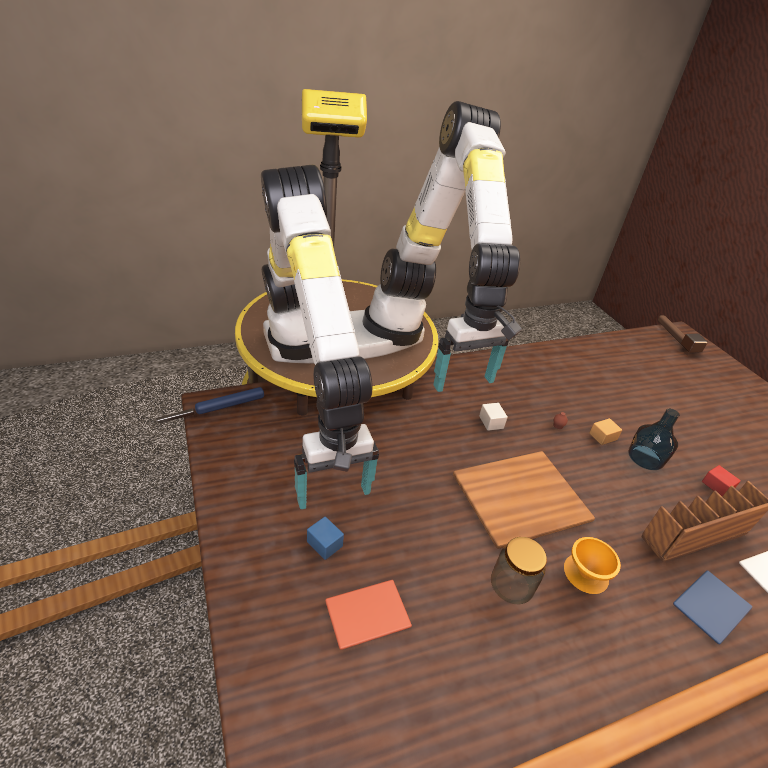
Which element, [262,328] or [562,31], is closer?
[262,328]

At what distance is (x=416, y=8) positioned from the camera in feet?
7.301

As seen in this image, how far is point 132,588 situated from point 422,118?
2320mm

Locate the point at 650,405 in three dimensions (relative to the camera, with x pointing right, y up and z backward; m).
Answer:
(0.796, -0.064, -1.582)

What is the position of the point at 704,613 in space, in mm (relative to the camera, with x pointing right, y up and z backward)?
(640, -458, -1059)

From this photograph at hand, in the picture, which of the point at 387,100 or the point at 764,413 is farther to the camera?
the point at 387,100

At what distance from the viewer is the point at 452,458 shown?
133.1 cm

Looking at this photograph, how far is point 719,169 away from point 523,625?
2.750 m

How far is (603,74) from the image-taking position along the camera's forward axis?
270.6cm

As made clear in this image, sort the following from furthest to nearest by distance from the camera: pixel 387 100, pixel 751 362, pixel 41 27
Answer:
pixel 751 362, pixel 387 100, pixel 41 27

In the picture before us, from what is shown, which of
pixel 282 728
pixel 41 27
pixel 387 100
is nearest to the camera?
pixel 282 728

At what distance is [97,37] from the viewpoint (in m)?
1.925

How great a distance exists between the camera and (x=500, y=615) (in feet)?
3.350

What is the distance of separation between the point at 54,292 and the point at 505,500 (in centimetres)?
226.5

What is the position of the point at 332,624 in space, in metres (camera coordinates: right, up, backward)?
(-0.094, -0.440, -0.969)

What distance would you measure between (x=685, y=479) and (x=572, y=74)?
7.264ft

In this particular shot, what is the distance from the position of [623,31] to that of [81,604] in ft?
11.030

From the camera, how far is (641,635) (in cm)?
101.8

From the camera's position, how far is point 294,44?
7.062 feet

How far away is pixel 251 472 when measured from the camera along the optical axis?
1.232 m

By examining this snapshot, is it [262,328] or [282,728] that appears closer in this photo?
[282,728]

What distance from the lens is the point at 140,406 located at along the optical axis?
2468 mm

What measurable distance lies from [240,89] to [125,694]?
2219 millimetres
